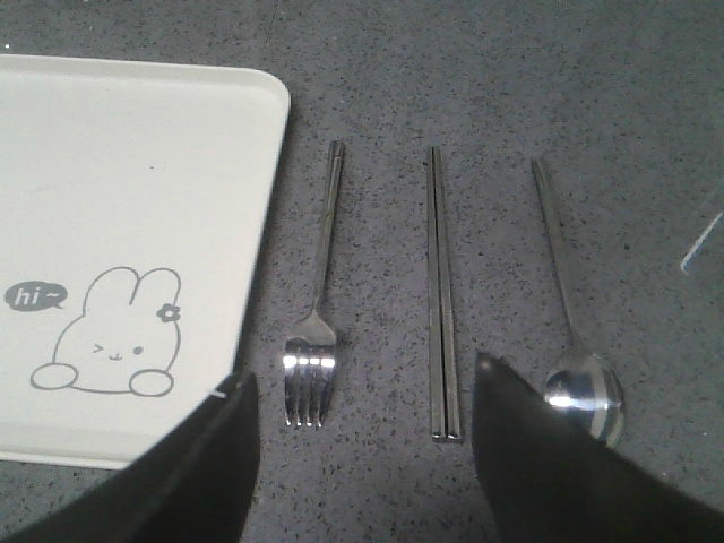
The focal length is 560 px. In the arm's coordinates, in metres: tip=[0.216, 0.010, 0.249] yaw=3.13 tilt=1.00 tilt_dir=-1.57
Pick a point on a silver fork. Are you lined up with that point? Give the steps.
Silver fork: at (310, 364)
Going straight down, the gripper lands at: (384, 541)
Offset right in the image ≈ -0.033 m
Offset up in the image ≈ 0.077 m
Image right, in the arm's axes = (cos(yaw), sin(yaw)) = (cos(3.13), sin(3.13)) = (-1.000, 0.012)
Image up, in the arm's axes = (-sin(yaw), cos(yaw)) = (-0.012, -1.000)
Move = offset right × image right + offset up × image up = -0.033 × (-1.000, 0.012) + 0.077 × (-0.012, -1.000) = (0.032, -0.077) m
Target = tip + move = (0.216, 0.010) + (0.032, -0.077) = (0.248, -0.067) m
Distance to move = √(0.032² + (-0.077)²) = 0.083 m
Lined up (within 0.02 m)? 0.083 ≥ 0.02, so no
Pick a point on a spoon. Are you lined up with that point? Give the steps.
Spoon: at (584, 389)
Going straight down, the gripper lands at: (384, 541)
Offset right in the image ≈ 0.097 m
Offset up in the image ≈ 0.064 m
Image right, in the arm's axes = (cos(yaw), sin(yaw)) = (cos(3.13), sin(3.13)) = (-1.000, 0.012)
Image up, in the arm's axes = (-sin(yaw), cos(yaw)) = (-0.012, -1.000)
Move = offset right × image right + offset up × image up = 0.097 × (-1.000, 0.012) + 0.064 × (-0.012, -1.000) = (-0.098, -0.063) m
Target = tip + move = (0.216, 0.010) + (-0.098, -0.063) = (0.118, -0.053) m
Distance to move = √((-0.098)² + (-0.063)²) = 0.117 m
Lined up (within 0.02 m)? 0.117 ≥ 0.02, so no
